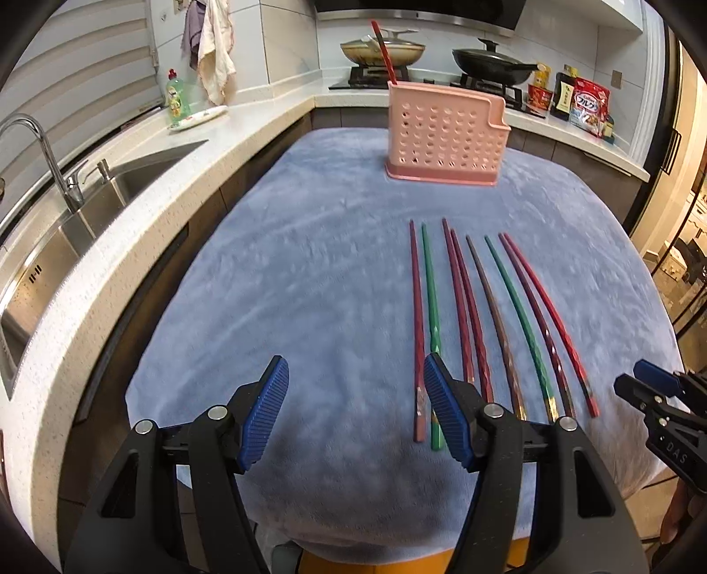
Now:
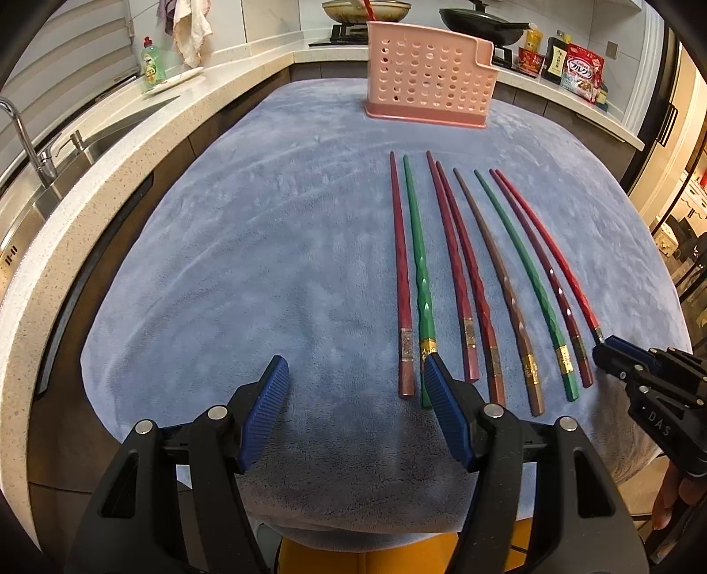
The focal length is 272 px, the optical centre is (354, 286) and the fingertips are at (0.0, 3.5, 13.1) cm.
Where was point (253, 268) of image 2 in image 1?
[294, 333]
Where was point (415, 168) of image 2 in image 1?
[432, 237]
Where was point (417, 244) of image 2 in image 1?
[432, 313]
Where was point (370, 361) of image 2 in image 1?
[391, 414]
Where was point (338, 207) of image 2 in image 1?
[365, 279]
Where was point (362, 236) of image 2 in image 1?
[386, 307]
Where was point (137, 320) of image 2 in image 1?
[187, 370]
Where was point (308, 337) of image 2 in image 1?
[343, 393]
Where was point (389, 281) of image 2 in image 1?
[408, 347]
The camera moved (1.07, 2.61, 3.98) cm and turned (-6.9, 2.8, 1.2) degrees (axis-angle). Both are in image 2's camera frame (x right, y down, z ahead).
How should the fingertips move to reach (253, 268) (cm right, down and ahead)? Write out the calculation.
Match in image 1: (294, 333)
Lens distortion: small
Without the rotation = (294, 333) rotated by (6.9, -2.8, -1.2) degrees = (281, 302)
Disparity in y = 302 - 268 = 34 px
Pixels from centre = 302 - 286 = 16 px
Depth = (focal length * move down - pixels from centre * move ahead) / disparity = (272 * 2.61 - 16 * 3.98) / 34 = (709.92 - 63.68) / 34 = 646.24 / 34 = 19.0 cm
Right of the camera ~ -7.4 cm
Down from the camera ~ -1.3 cm
From the fingertips = (right, down, depth) - fingertips = (-7.4, -1.3, 19.0) - (0.0, 3.5, 13.1) = (-7.4, -4.8, 5.9) cm
Between the fingers? no
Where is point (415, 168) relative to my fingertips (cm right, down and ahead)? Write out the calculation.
Match in image 1: (432, 237)
Lens distortion: too large to triangulate
Depth ~ 25.3 cm
Right of the camera ~ 6.2 cm
Down from the camera ~ -12.0 cm
From the fingertips = (right, down, depth) - fingertips = (6.2, -12.0, 25.3) - (0.0, 3.5, 13.1) = (6.2, -15.5, 12.2) cm
Between the fingers? no
